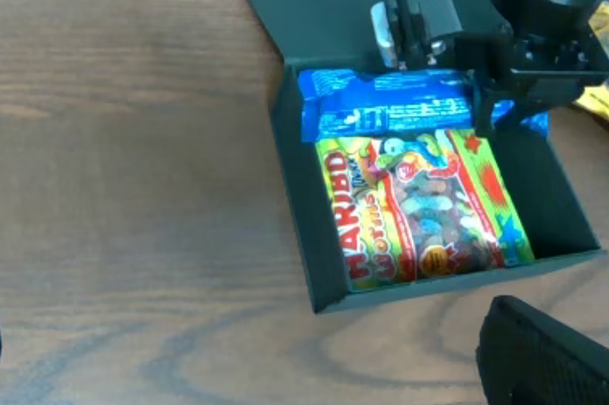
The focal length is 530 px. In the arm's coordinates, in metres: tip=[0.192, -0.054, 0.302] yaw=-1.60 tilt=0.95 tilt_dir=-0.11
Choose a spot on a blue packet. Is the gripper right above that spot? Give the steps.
Blue packet: pixel (357, 104)
Where the gripper would land: (177, 388)
Error right in the image ~ 0.118 m
Error up in the image ~ 0.188 m
Image right, in the arm's axes = (cos(yaw), sin(yaw)) = (cos(-1.60), sin(-1.60)) = (-0.029, -1.000)
Image up, in the arm's axes = (-sin(yaw), cos(yaw)) = (1.000, -0.029)
Move = error right * image right + error up * image up = 0.118 * (-0.029, -1.000) + 0.188 * (1.000, -0.029) = (0.185, -0.123) m
New position = tip + move = (0.192, -0.054) + (0.185, -0.123) = (0.377, -0.177) m
Length of the move = sqrt(0.185**2 + (-0.123)**2) = 0.222 m
Lined up (within 0.02 m)? 0.222 >= 0.02, so no
